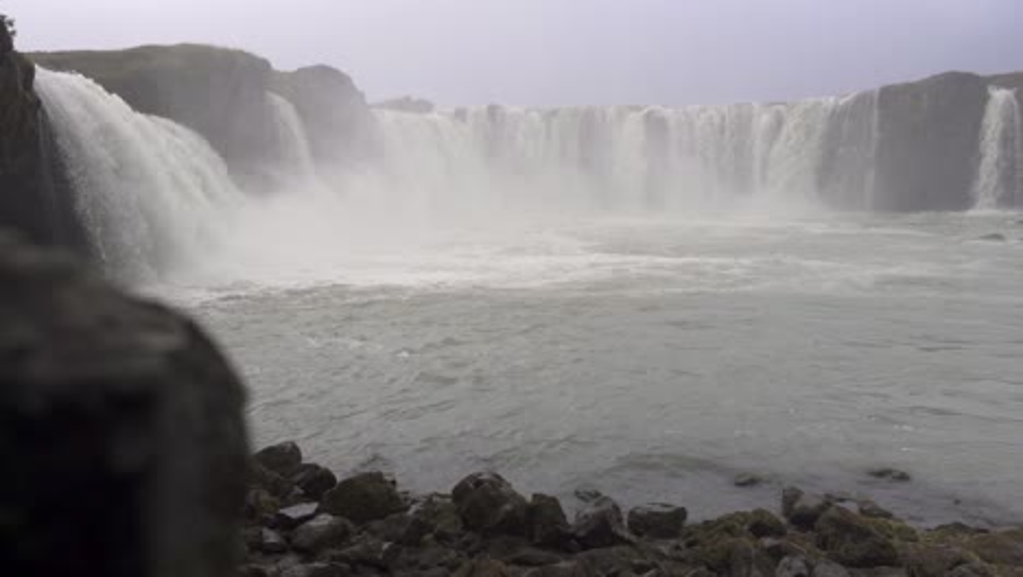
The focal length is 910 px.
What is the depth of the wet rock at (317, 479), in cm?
735.2
